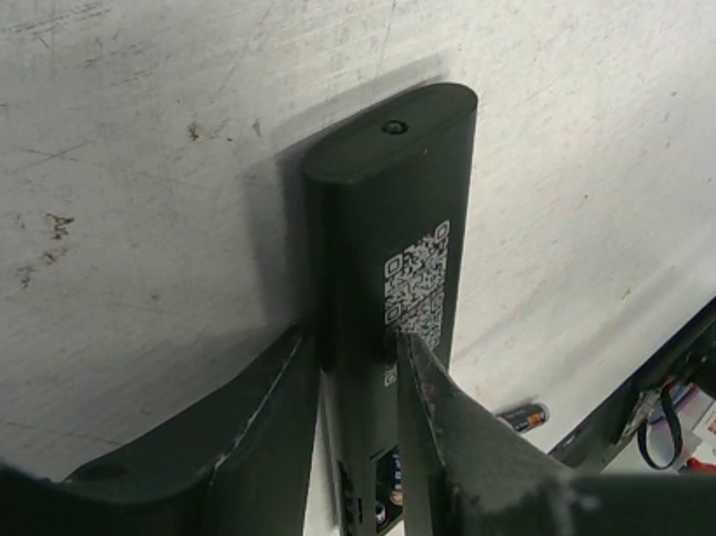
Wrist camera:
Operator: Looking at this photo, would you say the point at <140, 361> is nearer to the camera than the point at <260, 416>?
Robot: Nope.
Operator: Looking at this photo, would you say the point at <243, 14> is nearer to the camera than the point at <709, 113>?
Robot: Yep.
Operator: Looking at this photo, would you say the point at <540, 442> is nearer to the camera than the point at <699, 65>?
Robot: Nope.
